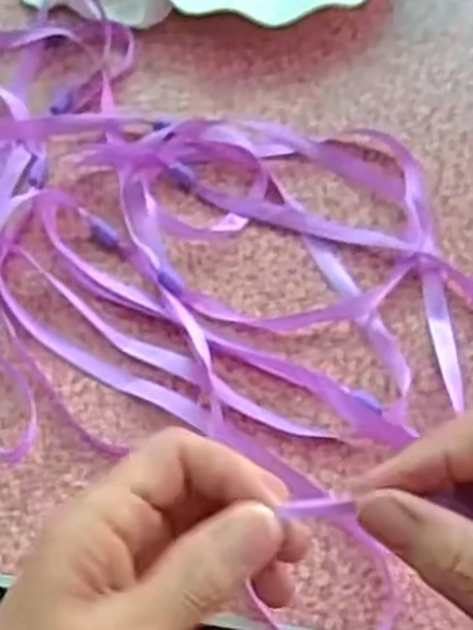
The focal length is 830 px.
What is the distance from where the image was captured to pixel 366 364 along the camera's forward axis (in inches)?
16.01

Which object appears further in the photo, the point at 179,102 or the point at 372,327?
the point at 179,102

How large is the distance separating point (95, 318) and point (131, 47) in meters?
0.166

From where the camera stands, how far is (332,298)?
0.419 meters

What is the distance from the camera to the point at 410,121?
1.559 feet

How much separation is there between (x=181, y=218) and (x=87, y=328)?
0.255 feet

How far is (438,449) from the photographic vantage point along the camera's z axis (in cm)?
26.0

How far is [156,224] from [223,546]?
0.712 feet

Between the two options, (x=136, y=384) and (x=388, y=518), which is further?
(x=136, y=384)

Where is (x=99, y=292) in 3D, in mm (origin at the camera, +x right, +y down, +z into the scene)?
(-68, -11, 407)

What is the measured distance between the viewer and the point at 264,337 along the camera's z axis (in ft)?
1.336

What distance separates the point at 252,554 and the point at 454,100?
31.9 cm

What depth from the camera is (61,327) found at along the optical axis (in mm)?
398

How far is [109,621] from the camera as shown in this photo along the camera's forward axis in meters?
0.228

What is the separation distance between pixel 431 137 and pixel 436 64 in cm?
5.1

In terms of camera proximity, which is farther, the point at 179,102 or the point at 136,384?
the point at 179,102

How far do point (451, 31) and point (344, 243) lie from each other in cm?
15.7

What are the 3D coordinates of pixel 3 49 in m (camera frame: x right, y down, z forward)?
(-0.130, -0.146, 0.466)

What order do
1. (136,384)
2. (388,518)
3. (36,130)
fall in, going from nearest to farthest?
(388,518) < (136,384) < (36,130)

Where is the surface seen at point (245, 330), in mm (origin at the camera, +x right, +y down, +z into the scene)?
(3, 8, 408)

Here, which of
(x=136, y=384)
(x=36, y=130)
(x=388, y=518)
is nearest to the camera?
(x=388, y=518)

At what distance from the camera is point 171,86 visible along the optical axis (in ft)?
1.549

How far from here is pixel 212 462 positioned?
0.265 meters
